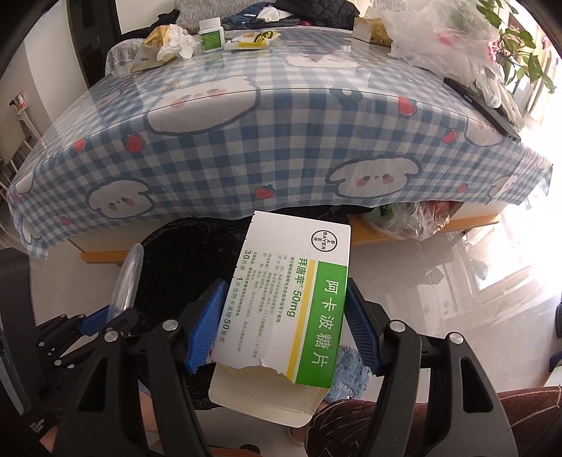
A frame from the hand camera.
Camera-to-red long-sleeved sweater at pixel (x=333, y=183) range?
I'd need a view that shows the red long-sleeved sweater, and this one doesn't.
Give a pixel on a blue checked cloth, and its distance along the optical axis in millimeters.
(x=281, y=133), 185 millimetres
